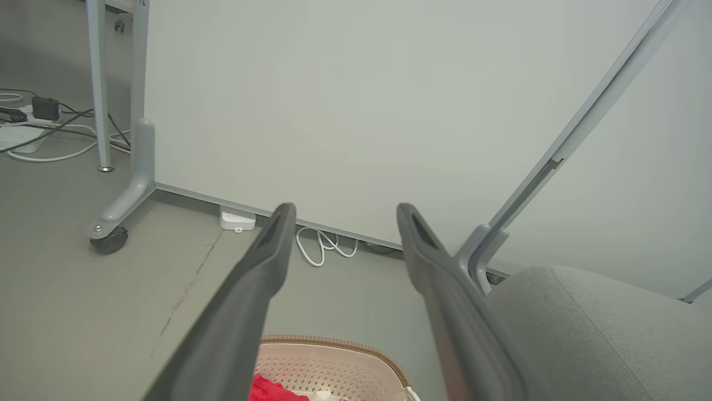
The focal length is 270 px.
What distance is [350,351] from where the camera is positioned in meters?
0.45

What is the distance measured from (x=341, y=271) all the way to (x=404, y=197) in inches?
10.86

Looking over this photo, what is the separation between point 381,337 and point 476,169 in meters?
0.49

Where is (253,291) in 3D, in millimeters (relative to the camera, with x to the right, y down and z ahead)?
(-27, 26, 70)

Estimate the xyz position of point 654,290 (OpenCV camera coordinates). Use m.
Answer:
(1.230, 0.406, 1.054)

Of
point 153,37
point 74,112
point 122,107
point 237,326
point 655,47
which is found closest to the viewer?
point 237,326

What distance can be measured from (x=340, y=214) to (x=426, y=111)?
0.36m

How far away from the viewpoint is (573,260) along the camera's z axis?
94.2 centimetres

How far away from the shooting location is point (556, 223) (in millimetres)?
849

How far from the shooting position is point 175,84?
0.56 meters

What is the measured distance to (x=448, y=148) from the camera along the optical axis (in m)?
0.69

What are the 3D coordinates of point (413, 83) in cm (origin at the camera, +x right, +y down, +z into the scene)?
(12.5, -23.8, 59.3)

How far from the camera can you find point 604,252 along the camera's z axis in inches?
36.35

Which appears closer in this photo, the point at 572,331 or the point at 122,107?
the point at 572,331

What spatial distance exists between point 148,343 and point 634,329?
2.743 ft

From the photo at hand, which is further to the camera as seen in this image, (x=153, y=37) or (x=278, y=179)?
(x=278, y=179)

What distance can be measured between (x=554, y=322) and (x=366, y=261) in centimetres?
49.9

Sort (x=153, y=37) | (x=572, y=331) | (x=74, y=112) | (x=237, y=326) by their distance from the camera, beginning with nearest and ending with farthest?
1. (x=237, y=326)
2. (x=572, y=331)
3. (x=153, y=37)
4. (x=74, y=112)

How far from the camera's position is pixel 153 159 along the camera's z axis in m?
0.65

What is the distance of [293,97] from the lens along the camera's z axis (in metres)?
0.59

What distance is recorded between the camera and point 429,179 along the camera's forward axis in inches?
28.83

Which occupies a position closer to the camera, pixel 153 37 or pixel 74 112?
pixel 153 37

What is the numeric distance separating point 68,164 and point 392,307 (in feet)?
3.21
